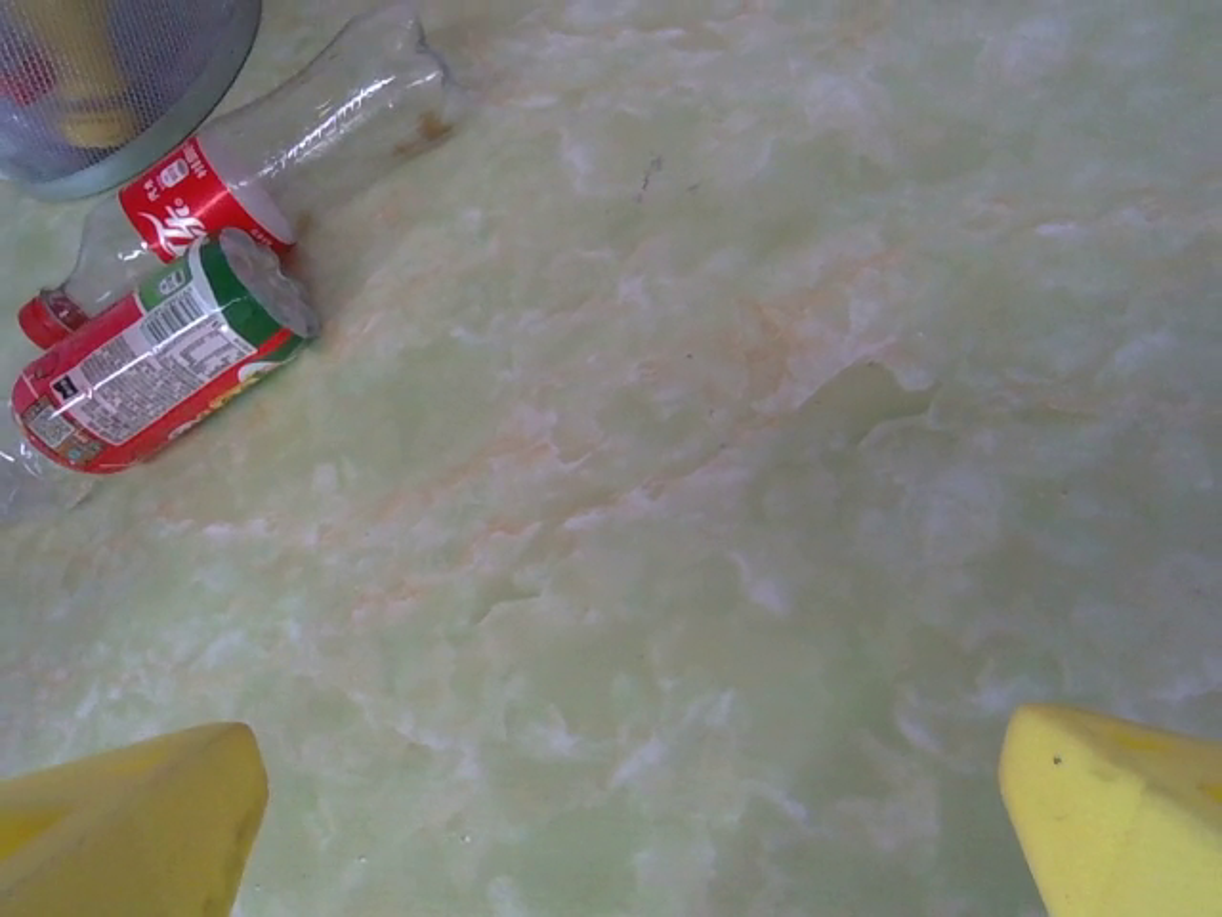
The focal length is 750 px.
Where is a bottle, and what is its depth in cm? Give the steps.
Location: (375, 100)
Endpoints: (32, 339), (434, 51)
Size in the image = sqrt((434 - 32)^2 + (339 - 51)^2) = 495 px
True size: about 24.1 cm
Depth = focal length * true size / size in the image = 750 * 24.1 / 495 = 36.5 cm
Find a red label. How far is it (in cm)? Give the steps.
Location: (180, 201)
Endpoints: (160, 257), (232, 194)
Size in the image = sqrt((232 - 160)^2 + (257 - 194)^2) = 96 px
True size: about 4.5 cm
Depth = focal length * true size / size in the image = 750 * 4.5 / 96 = 35.2 cm
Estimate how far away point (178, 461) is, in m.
0.36
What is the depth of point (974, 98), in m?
0.30
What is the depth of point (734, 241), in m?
0.31
